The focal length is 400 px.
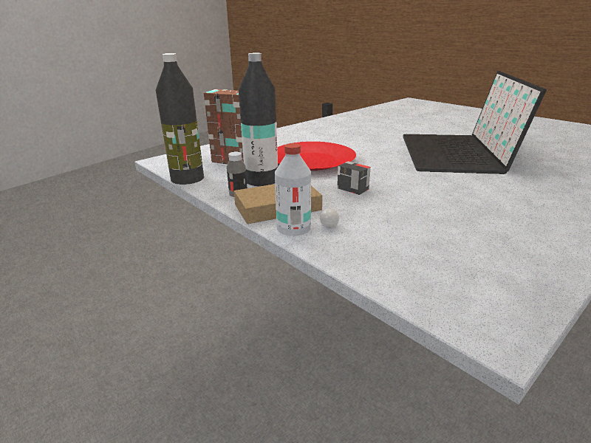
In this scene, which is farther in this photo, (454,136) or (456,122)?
(456,122)

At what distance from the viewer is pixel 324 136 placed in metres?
1.426

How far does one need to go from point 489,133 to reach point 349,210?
633 mm

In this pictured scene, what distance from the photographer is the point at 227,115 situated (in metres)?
1.098

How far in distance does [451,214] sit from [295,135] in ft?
2.412

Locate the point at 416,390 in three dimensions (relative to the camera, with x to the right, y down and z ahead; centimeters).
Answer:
(44.9, 63.0, 147.3)

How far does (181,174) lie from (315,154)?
1.380 feet

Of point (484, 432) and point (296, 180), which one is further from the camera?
point (484, 432)

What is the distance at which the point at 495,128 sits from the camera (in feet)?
3.895

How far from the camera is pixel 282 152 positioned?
121.8 cm

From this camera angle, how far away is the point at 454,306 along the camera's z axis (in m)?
0.592

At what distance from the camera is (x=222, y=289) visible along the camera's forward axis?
6.669 feet

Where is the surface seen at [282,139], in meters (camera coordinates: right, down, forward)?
(-0.045, -0.286, 1.391)

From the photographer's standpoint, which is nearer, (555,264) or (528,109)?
(555,264)

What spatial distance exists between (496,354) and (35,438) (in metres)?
1.498

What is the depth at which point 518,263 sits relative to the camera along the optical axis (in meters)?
0.688

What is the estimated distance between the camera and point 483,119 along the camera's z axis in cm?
129.4
